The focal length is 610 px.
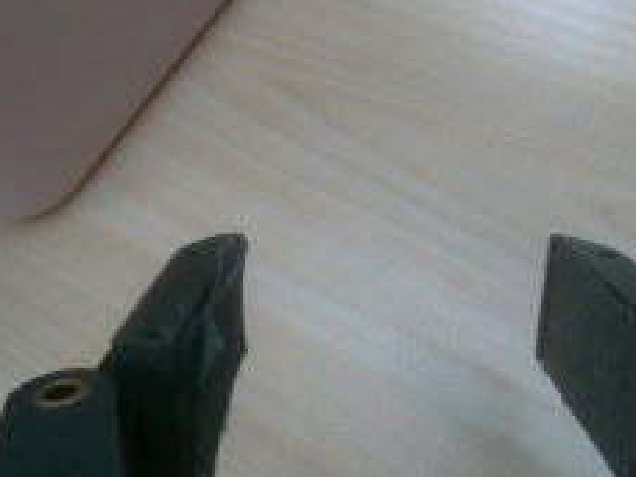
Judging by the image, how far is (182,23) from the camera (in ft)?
0.588

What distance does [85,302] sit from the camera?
0.157 m

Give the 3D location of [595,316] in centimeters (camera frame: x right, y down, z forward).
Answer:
(3.9, 1.1, 8.3)

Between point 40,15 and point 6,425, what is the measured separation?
0.105 metres

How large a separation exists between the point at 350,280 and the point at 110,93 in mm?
82

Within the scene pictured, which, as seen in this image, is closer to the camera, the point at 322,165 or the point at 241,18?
the point at 322,165

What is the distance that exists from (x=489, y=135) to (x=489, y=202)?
0.021 metres

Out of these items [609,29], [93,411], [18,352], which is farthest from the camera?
[609,29]

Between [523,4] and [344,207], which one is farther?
[523,4]

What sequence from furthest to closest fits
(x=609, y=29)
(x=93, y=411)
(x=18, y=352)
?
(x=609, y=29) > (x=18, y=352) > (x=93, y=411)

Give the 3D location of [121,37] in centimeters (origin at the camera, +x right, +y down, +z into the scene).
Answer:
(-5.1, -5.3, 16.0)

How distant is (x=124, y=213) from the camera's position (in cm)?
16.7

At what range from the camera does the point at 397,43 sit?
182mm

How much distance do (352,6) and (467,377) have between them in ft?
0.393

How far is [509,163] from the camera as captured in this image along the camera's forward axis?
0.160m

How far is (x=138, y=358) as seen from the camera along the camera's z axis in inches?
2.73

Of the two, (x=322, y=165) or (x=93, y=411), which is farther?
(x=322, y=165)

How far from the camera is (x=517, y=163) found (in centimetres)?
15.9

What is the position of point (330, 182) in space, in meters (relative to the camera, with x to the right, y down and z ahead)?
(0.004, -0.015, 0.164)

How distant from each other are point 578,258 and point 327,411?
7.1 centimetres

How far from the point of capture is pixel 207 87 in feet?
0.600

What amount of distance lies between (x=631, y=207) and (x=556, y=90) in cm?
4.0

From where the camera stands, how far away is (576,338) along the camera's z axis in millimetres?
88
